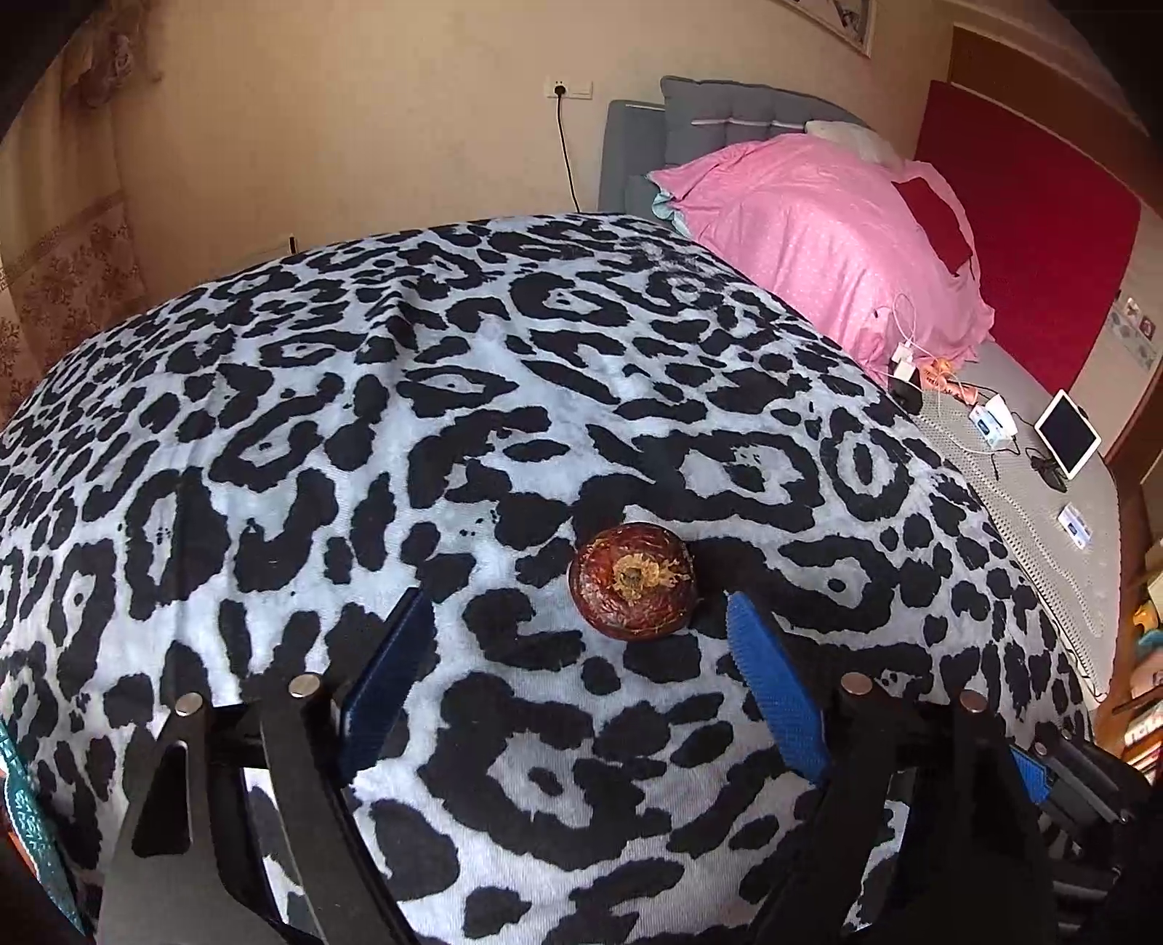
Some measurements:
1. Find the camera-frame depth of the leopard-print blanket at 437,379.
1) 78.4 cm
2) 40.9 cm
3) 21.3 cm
3
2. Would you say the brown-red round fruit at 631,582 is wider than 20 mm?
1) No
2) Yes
2
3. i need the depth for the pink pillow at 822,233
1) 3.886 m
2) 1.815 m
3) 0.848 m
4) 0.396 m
3
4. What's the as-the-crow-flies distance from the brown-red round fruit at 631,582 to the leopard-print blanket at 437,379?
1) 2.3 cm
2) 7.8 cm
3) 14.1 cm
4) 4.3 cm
3
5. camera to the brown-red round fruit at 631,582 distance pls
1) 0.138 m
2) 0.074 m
1
